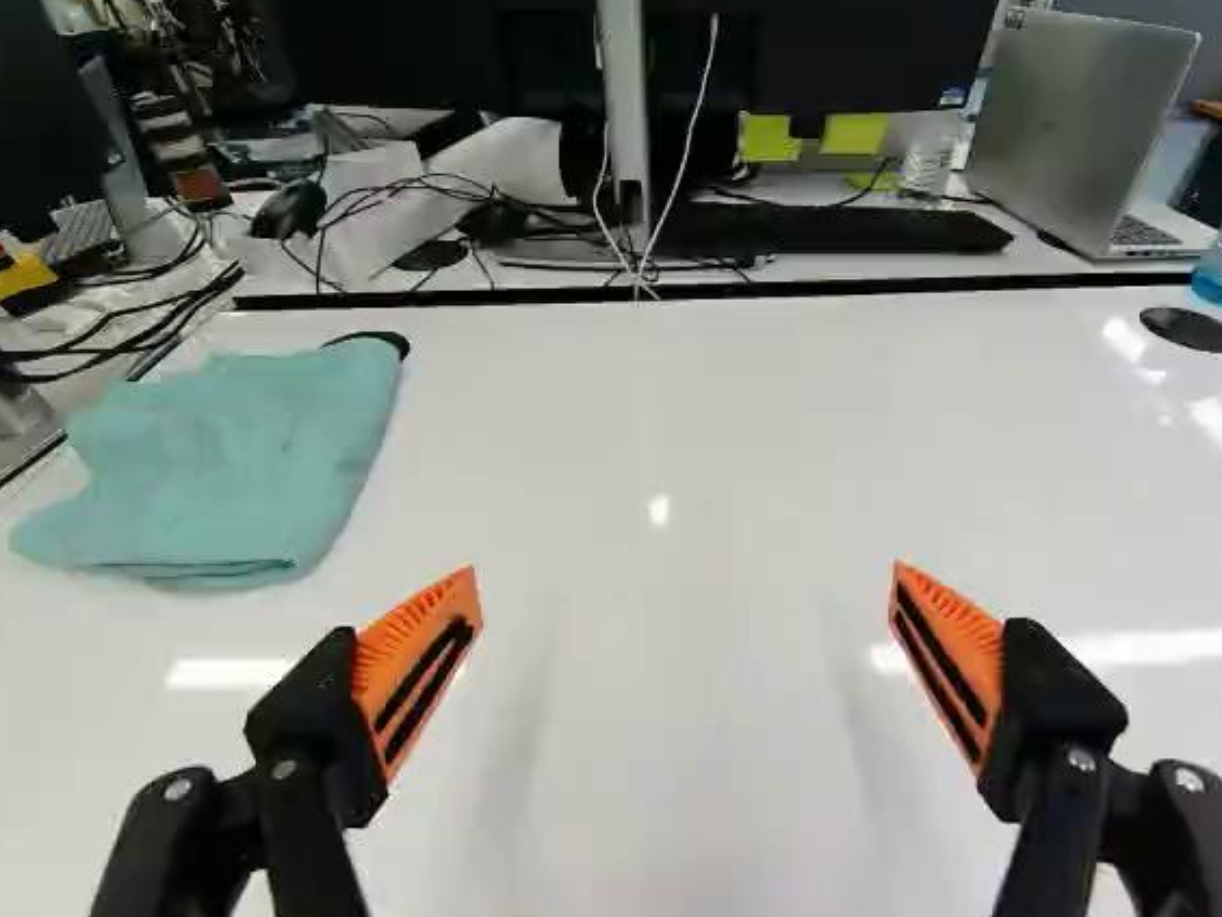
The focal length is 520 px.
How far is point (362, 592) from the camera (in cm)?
29.2
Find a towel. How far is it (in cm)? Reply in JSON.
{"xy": [226, 467], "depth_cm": 34.1}
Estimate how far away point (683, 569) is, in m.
0.310
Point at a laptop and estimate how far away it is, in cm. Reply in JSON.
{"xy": [1084, 87], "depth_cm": 58.5}
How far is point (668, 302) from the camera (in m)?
0.555
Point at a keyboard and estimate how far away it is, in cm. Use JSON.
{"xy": [703, 228], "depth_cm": 62.6}
